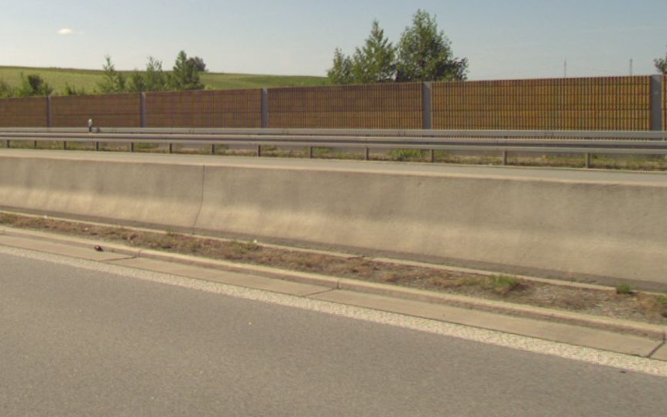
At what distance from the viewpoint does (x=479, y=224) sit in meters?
7.50

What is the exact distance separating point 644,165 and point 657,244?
574 inches

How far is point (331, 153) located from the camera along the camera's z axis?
25.9 m

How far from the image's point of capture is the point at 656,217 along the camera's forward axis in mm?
6766

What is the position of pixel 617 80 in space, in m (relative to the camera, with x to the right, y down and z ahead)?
(7.14, -3.28, 21.34)

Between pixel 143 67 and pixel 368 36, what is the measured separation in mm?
12704

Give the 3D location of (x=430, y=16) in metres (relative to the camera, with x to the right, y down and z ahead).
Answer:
(3.57, -6.95, 29.42)

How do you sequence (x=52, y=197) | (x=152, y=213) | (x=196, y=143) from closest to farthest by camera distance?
(x=152, y=213), (x=52, y=197), (x=196, y=143)

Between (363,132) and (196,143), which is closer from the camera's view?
(363,132)

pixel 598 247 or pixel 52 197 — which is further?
pixel 52 197

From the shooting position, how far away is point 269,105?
2684cm

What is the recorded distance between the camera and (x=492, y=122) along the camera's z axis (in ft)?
75.7

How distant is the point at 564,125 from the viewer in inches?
870

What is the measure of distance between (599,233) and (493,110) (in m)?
16.4

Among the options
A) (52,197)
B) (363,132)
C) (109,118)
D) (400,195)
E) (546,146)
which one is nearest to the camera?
(400,195)

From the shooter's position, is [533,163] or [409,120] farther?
[409,120]

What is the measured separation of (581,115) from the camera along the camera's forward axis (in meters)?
21.9

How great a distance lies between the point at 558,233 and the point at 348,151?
1863 cm

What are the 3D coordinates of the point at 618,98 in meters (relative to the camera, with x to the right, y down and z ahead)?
(7.16, -2.80, 21.37)

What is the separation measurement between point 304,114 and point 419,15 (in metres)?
6.31

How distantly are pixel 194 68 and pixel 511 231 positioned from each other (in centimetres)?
3030

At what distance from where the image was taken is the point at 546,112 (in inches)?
878

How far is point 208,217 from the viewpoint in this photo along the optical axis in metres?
8.97
